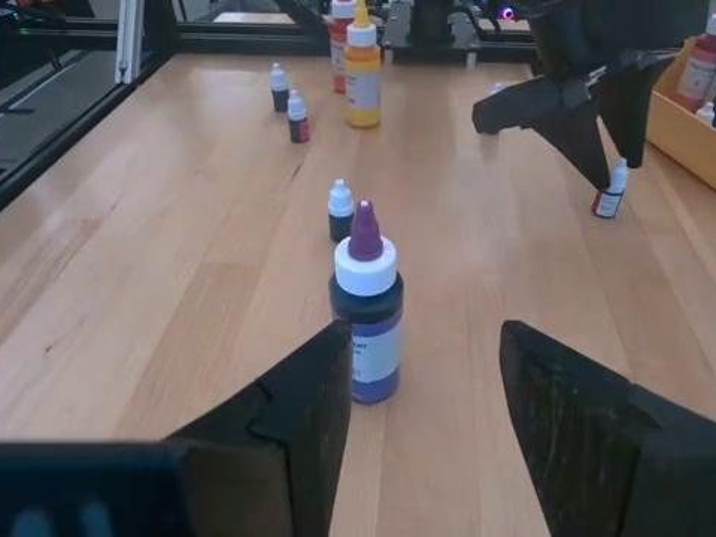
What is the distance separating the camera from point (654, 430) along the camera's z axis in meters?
0.059

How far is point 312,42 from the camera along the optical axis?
635 millimetres

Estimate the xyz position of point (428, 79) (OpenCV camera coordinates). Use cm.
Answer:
(8.5, -22.6, 57.4)

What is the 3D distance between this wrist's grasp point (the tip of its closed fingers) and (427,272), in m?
0.224

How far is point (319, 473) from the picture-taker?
0.248ft

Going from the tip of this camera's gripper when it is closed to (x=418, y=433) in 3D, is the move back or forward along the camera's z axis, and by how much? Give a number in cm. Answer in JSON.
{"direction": "forward", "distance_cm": 13.5}

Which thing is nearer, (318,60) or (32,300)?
(32,300)

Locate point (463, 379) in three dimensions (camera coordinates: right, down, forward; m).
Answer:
(0.058, 0.061, 0.265)

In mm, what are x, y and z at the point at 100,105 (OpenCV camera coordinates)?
(-278, -177, 537)

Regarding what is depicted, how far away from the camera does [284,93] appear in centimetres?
50.8

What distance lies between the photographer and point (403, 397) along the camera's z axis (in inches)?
10.20

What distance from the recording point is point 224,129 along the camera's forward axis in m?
0.496

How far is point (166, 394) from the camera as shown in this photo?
26.8 centimetres

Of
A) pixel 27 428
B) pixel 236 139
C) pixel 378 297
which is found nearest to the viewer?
pixel 378 297

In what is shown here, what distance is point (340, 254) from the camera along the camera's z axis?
0.209m

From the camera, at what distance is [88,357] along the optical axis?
11.40 inches

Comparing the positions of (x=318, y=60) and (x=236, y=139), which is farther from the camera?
(x=318, y=60)

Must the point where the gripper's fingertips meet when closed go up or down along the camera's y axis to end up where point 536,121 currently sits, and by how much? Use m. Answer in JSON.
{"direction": "up", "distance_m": 0.114}

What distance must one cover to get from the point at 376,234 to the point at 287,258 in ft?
0.509

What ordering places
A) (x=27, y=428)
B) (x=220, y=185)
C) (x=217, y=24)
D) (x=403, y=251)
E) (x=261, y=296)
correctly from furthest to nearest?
(x=217, y=24), (x=220, y=185), (x=403, y=251), (x=261, y=296), (x=27, y=428)

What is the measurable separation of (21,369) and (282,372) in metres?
0.277

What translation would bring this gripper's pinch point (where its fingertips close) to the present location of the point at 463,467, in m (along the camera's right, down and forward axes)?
(0.033, 0.077, 0.121)

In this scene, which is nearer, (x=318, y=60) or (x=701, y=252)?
(x=701, y=252)

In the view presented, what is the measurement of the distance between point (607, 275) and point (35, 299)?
1.251ft

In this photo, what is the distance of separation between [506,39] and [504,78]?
7.9 cm

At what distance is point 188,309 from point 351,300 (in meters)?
0.147

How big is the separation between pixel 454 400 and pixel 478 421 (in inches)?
0.65
